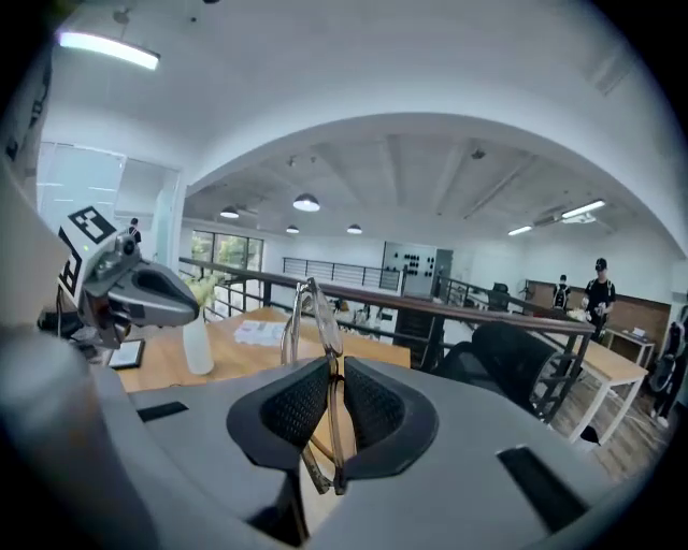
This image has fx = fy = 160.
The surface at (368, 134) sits 105 cm from the camera.
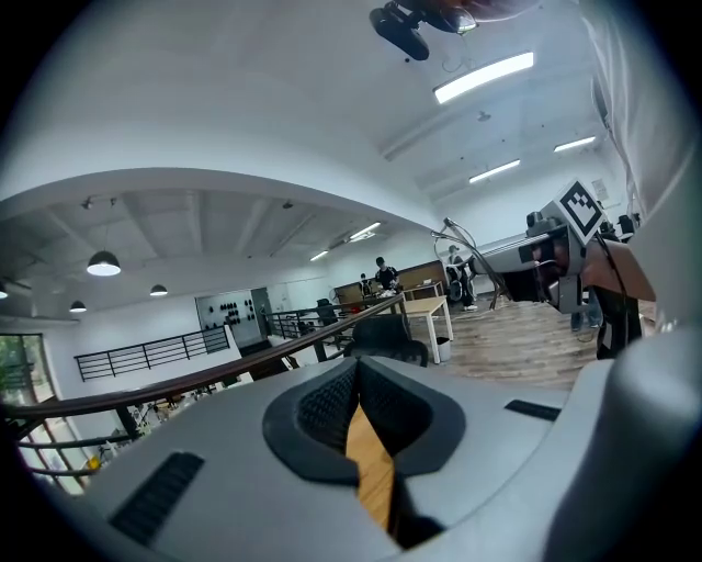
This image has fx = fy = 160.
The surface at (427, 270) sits 559 cm from the camera.
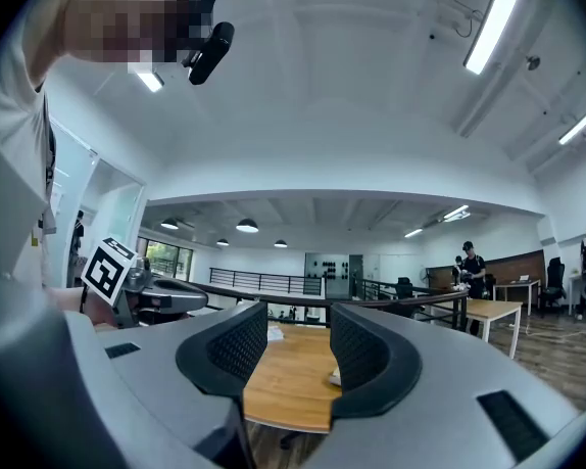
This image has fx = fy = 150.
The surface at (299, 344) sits 97 cm from the camera.
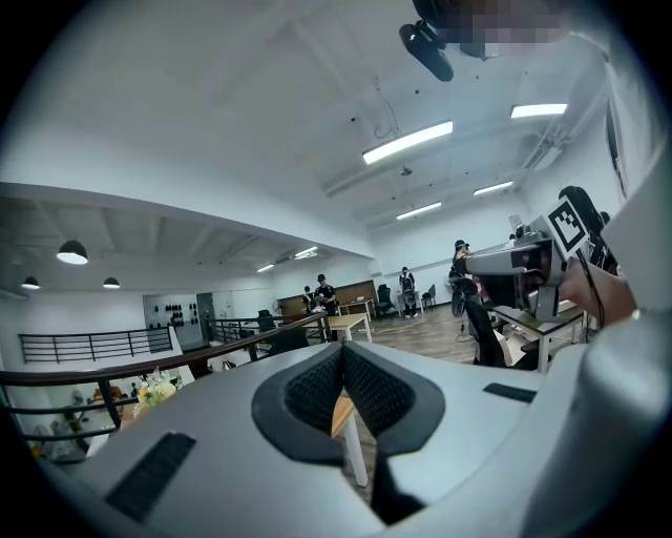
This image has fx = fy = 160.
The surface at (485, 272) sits 16 cm from the camera.
